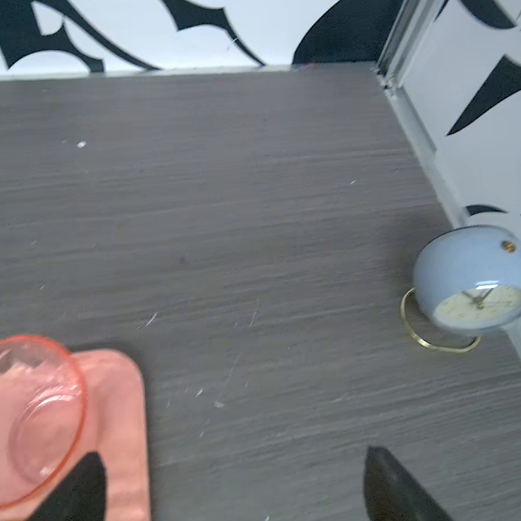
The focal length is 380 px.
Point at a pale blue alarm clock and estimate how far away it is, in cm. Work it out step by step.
Pixel: (474, 273)
Edge pixels: (435, 238), (491, 329)
Size in the image = √((491 − 435)² + (329 − 238)²) = 107 px
True size ≈ 8.6 cm
Depth = focal length × true size ÷ size in the image = 380 × 8.6 ÷ 107 = 30.5 cm
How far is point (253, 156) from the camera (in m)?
0.44
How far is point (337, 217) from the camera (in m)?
0.41
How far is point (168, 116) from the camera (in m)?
0.46
